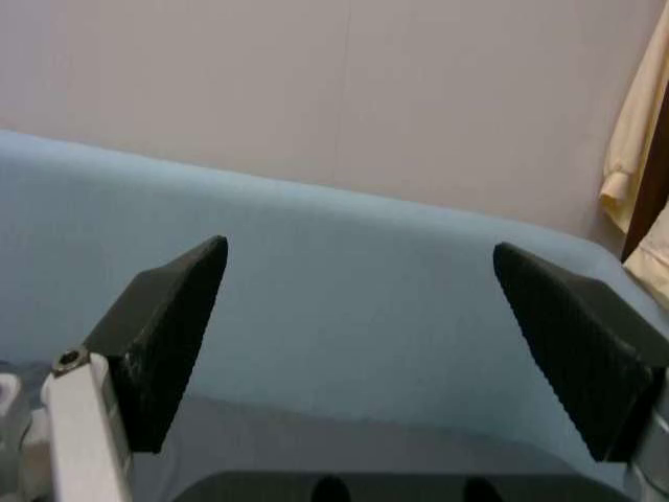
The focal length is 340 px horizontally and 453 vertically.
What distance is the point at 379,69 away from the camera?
19.57 inches

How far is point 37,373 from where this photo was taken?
1.375ft

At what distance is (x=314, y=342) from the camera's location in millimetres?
411

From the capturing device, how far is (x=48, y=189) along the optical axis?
0.394m

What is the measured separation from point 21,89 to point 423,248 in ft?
1.971

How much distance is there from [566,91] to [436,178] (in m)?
0.216

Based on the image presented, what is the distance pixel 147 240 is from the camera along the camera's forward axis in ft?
1.303

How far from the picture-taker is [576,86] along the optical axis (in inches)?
19.82

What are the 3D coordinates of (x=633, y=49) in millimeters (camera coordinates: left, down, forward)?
(-453, -228, 499)

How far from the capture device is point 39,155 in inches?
15.74

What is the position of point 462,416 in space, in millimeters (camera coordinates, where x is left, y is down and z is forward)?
(-172, 159, 437)

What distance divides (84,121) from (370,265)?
1.503ft

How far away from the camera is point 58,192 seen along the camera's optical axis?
0.394 meters

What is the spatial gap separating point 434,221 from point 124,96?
18.28 inches

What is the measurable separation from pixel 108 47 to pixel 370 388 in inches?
20.43

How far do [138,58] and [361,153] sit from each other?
0.343m

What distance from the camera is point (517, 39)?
49.3cm

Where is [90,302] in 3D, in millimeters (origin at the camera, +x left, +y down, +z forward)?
(287, 44, 402)
